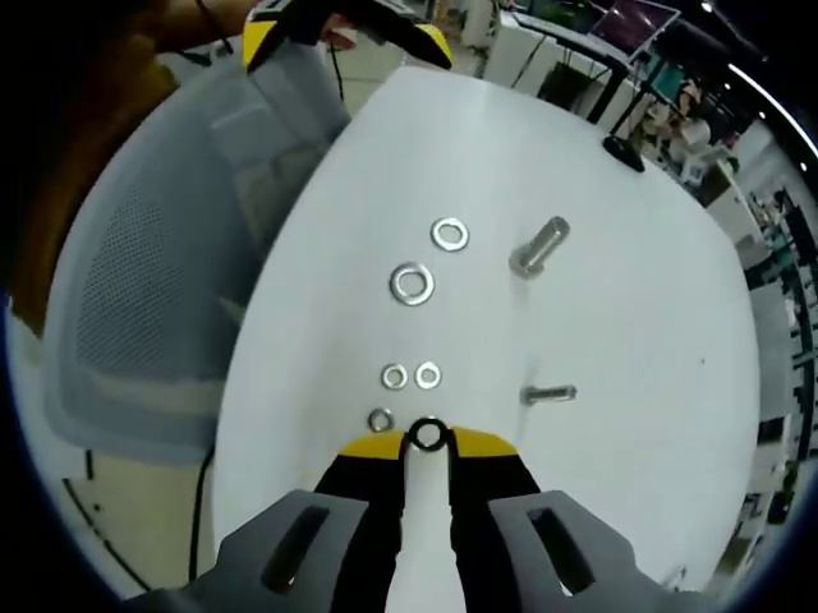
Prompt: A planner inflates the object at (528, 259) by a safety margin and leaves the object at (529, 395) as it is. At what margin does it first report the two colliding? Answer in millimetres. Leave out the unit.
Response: 97

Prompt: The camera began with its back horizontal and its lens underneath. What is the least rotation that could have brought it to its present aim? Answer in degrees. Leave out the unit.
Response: 20

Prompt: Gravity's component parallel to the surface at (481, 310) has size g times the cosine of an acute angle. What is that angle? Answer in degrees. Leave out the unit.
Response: 90

